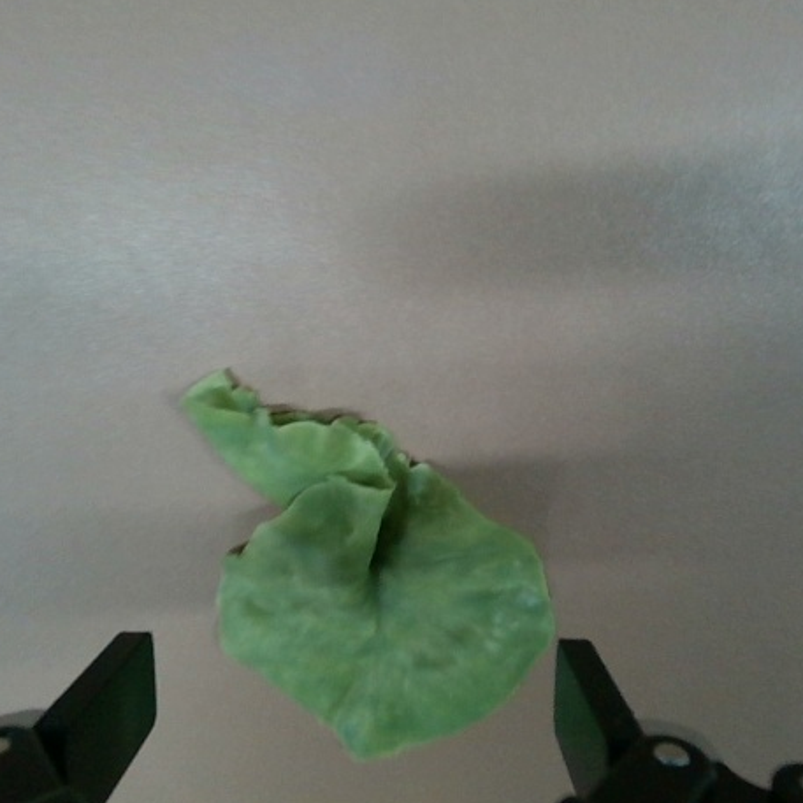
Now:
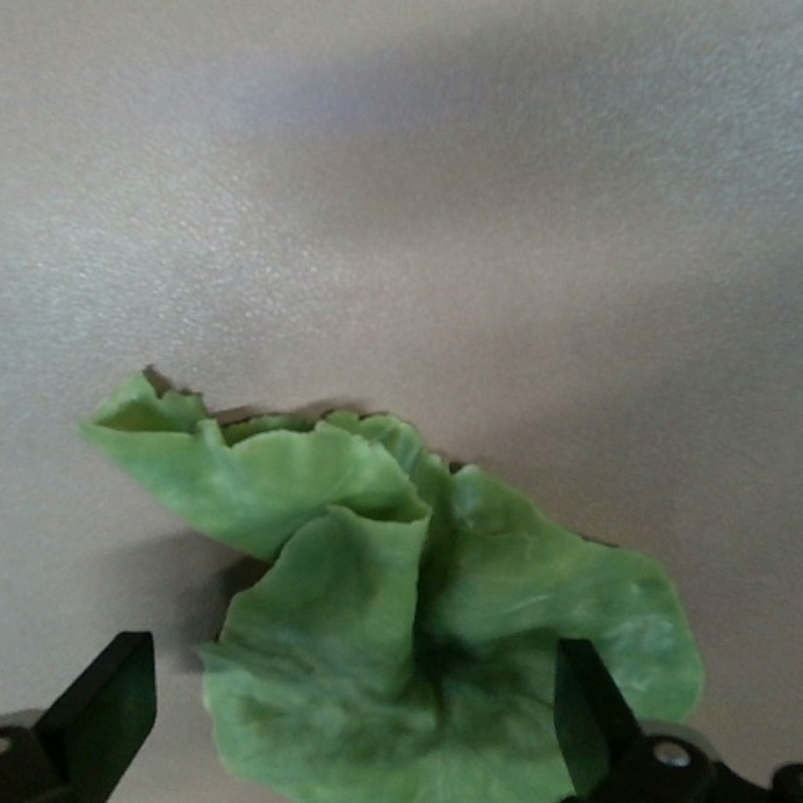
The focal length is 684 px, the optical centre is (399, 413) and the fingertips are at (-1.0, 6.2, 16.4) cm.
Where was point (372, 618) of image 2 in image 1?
[346, 549]
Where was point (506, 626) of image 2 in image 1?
[430, 570]
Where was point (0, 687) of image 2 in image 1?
[72, 573]
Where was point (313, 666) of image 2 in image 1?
[301, 578]
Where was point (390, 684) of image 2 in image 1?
[350, 597]
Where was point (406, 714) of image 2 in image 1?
[357, 621]
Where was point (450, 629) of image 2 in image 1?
[393, 567]
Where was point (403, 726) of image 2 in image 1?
[352, 630]
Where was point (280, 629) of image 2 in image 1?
[283, 552]
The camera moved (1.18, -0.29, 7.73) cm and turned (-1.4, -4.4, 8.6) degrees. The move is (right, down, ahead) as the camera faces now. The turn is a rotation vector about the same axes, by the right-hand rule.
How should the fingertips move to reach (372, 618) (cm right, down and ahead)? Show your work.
In image 1: (346, 549)
Lens distortion: small
Corrected for the turn = (346, 549) rotated by (1.4, 4.4, -8.6) degrees = (418, 534)
Shift in y = 534 - 618 = -84 px
Pixels from centre = 534 - 413 = 121 px
Depth = (focal length * move down - pixels from centre * move ahead) / shift = (684 * (-0.29) - 121 * 7.73) / (-84) = (-198.36 - 935.33) / (-84) = -1133.69 / (-84) = 13.5 cm
Right of the camera = (x - centre x) * depth / focal length = (372 - 399) * 13.5 / 684 = -0.5 cm
Down from the camera = (y - centre y) * depth / focal length = (618 - 413) * 13.5 / 684 = 4.0 cm
Offset = (right, down, depth) - fingertips = (-0.5, 4.0, 13.5) - (-1.0, 6.2, 16.4) = (0.5, -2.2, -2.9) cm
Between the fingers? no
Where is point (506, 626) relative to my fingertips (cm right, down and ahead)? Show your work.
In image 1: (430, 570)
Lens distortion: small
Corrected for the turn = (430, 570) rotated by (1.4, 4.4, -8.6) degrees = (504, 543)
Shift in y = 543 - 626 = -83 px
Pixels from centre = 543 - 413 = 130 px
Depth = (focal length * move down - pixels from centre * move ahead) / shift = (684 * (-0.29) - 130 * 7.73) / (-83) = (-198.36 - 1004.9) / (-83) = -1203.26 / (-83) = 14.5 cm
Right of the camera = (x - centre x) * depth / focal length = (506 - 399) * 14.5 / 684 = 2.3 cm
Down from the camera = (y - centre y) * depth / focal length = (626 - 413) * 14.5 / 684 = 4.5 cm
Offset = (right, down, depth) - fingertips = (2.3, 4.5, 14.5) - (-1.0, 6.2, 16.4) = (3.3, -1.7, -1.9) cm
Between the fingers? maybe
